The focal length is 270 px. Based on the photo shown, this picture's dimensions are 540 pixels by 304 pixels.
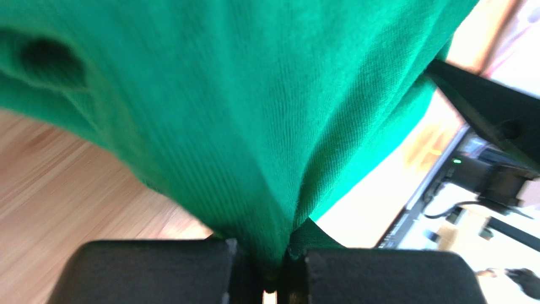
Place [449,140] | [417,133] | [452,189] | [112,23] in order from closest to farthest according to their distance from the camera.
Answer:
[112,23]
[417,133]
[449,140]
[452,189]

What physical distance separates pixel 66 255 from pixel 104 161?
0.040 meters

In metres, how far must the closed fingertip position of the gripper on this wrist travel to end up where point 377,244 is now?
0.386

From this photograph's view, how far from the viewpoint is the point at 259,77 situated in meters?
0.102

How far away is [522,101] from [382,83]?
54 mm

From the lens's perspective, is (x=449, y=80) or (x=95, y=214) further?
(x=449, y=80)

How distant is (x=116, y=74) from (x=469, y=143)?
0.670m

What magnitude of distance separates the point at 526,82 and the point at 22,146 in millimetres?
607

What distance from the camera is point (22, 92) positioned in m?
0.073

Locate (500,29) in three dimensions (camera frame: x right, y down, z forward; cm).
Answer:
(33.7, -18.6, 40.3)

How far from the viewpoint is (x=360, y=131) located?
0.136 m

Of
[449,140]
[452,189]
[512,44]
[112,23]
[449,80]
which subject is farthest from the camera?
[452,189]

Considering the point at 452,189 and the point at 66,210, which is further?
the point at 452,189

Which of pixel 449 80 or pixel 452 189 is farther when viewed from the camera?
pixel 452 189

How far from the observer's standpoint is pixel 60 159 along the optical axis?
8.7cm

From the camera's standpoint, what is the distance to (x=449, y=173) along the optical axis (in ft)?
1.767

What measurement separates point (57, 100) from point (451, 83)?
15.4cm

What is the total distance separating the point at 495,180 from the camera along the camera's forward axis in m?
0.478

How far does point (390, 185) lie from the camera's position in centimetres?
36.3

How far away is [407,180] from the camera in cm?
42.1

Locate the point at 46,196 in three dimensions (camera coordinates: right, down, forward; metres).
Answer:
(-0.074, 0.013, 0.088)

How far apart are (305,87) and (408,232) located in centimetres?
56.2

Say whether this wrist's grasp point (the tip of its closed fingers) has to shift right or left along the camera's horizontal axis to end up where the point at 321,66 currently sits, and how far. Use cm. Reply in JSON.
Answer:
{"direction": "right", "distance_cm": 2.1}

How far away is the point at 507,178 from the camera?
46.2cm

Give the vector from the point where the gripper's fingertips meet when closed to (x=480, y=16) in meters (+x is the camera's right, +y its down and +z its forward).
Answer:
(0.246, -0.182, 0.172)

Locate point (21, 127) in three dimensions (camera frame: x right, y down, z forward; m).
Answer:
(-0.072, -0.008, 0.077)

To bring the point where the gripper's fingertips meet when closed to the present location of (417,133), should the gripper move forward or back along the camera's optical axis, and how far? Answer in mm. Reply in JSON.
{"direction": "forward", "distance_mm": 197}
